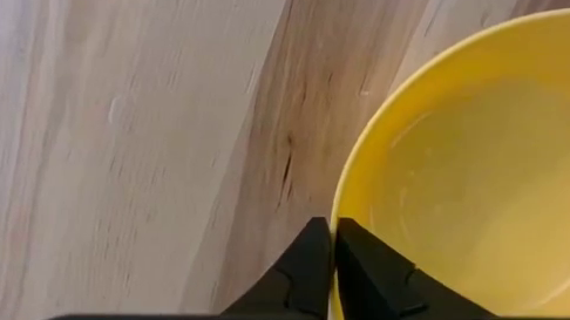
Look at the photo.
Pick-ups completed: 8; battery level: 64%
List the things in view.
Bowl, wooden surface, black gripper fingers
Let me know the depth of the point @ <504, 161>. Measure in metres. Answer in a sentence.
From where the picture was taken, the point @ <504, 161> is about 0.130 m away.
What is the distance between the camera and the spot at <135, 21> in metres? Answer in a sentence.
From the viewpoint of this photo, the spot at <135, 21> is 0.136 m away.
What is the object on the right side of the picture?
A yellow bowl
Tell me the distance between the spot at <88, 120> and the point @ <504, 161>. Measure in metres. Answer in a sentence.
The estimated distance from the point @ <504, 161> to the spot at <88, 120> is 0.152 m.
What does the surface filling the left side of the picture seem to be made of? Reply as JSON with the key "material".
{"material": "wood"}
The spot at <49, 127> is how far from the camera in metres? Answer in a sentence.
The picture puts the spot at <49, 127> at a depth of 0.146 m.
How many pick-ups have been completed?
8 pick-ups have been completed.
